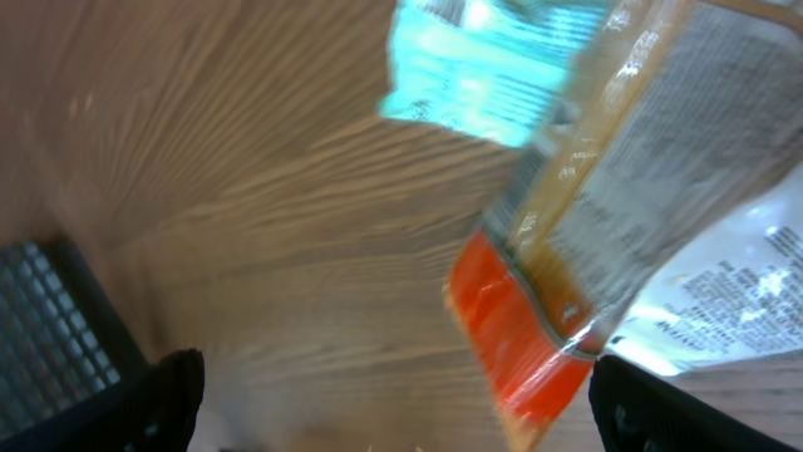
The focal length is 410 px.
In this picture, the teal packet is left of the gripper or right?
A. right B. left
A
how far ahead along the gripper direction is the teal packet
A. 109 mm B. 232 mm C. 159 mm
A
